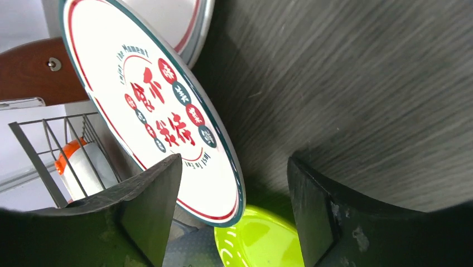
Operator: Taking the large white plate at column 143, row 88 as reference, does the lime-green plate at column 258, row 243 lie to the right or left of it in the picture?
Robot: right
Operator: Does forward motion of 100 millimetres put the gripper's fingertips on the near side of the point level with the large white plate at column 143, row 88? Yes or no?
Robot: no
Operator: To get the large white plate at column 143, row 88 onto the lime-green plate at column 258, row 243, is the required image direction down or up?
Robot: down
